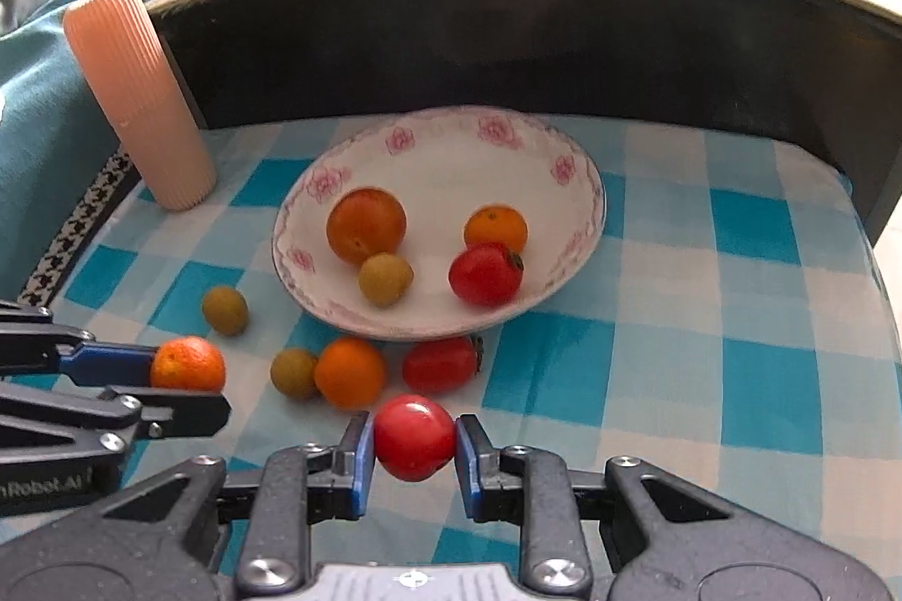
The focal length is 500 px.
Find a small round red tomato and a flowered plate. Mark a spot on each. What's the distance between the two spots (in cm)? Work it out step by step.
Small round red tomato: at (434, 366), depth ≈ 22.1 cm
Flowered plate: at (448, 163), depth ≈ 31.5 cm
Offset in the image plane ≈ 12.3 cm
Depth offset = 31.5 - 22.1 = 9.4 cm
Total distance = sqrt(offset in the image plane^2 + depth offset^2) = sqrt(12.3^2 + 9.4^2) = 15.5 cm
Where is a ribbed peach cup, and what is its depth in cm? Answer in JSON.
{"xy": [112, 40], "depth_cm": 24.5}
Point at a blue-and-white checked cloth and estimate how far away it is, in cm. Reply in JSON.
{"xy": [721, 343], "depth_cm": 21.0}
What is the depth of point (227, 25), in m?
0.33
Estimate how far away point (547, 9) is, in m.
0.26
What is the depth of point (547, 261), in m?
0.25
